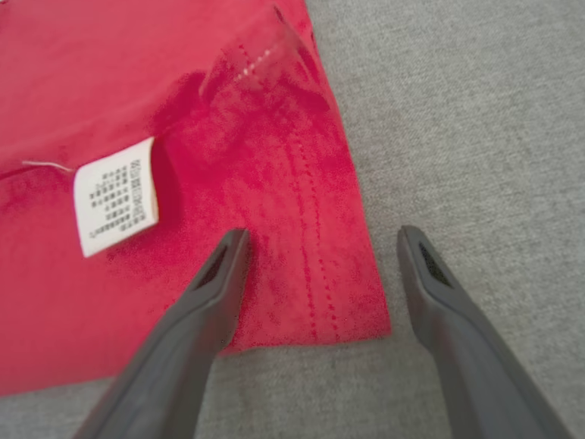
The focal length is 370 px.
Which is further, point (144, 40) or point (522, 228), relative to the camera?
point (144, 40)

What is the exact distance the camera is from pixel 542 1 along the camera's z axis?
0.130 m

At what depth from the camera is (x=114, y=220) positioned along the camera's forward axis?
0.113 metres

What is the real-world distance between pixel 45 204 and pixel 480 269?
0.483 ft

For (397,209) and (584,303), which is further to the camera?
(397,209)

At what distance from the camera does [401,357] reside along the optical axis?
89 millimetres

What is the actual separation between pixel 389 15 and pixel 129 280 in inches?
5.43

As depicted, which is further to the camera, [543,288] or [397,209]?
[397,209]

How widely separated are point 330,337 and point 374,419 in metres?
0.022

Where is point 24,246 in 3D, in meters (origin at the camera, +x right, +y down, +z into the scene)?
(-0.092, 0.009, 0.137)

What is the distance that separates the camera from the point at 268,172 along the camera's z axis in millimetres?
121

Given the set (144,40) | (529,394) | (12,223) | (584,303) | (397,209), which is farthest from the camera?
(144,40)

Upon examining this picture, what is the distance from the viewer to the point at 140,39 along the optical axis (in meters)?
0.187

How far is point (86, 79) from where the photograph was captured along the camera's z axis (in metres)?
0.180

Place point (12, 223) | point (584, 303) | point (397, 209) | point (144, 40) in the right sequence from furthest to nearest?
point (144, 40) > point (12, 223) > point (397, 209) > point (584, 303)

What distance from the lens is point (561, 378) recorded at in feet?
0.251

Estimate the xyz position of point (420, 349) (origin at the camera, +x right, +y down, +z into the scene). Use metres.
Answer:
(0.032, 0.032, 0.088)

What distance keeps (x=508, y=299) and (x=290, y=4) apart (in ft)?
0.482

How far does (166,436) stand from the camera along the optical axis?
63 millimetres

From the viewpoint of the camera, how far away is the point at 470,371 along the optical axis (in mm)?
64

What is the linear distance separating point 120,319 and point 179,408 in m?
0.056

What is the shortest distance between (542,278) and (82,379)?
13.0cm

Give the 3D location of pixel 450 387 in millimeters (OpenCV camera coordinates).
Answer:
(31, 33, 70)
